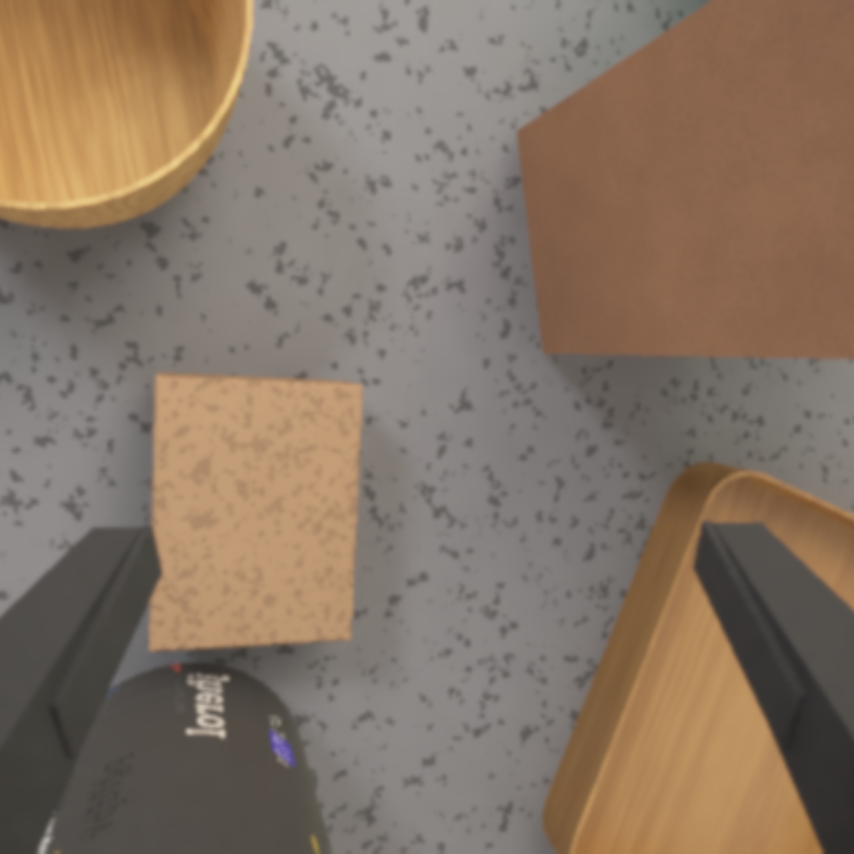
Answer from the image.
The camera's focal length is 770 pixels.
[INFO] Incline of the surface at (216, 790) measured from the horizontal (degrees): 90
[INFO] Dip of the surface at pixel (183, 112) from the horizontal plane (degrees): 0
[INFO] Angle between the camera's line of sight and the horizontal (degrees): 72
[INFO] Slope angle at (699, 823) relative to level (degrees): 0
